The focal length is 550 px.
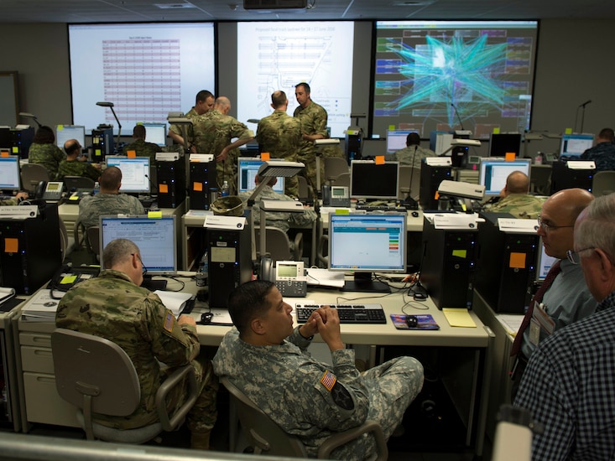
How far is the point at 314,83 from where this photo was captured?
30.3 feet

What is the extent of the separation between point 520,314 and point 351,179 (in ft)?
8.62

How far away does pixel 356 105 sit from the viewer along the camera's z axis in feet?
30.5

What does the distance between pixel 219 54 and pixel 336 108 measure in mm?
2187

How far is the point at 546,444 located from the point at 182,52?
9.32 m

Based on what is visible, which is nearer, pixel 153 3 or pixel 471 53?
pixel 153 3

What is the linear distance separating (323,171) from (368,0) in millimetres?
2354

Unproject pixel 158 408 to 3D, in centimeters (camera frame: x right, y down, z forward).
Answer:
(-61, 73, 223)

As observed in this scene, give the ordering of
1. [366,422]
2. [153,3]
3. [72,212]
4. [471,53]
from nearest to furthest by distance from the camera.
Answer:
[366,422], [72,212], [153,3], [471,53]

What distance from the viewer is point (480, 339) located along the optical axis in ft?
8.41

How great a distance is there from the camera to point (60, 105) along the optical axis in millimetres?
9838

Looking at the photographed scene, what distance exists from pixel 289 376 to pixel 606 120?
9.41 metres

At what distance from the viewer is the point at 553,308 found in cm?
193

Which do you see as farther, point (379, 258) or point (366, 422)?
point (379, 258)

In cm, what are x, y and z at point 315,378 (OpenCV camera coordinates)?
(3, 50, 186)

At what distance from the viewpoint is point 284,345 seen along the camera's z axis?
78.5 inches

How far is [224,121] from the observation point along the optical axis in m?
6.11

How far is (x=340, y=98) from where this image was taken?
9267 millimetres

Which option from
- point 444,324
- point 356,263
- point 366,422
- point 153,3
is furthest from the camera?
point 153,3

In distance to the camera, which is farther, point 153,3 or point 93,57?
point 93,57

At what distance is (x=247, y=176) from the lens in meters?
5.45

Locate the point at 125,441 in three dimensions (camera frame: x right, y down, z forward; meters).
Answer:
(-0.74, 0.86, 2.22)

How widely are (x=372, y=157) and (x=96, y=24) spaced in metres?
5.27
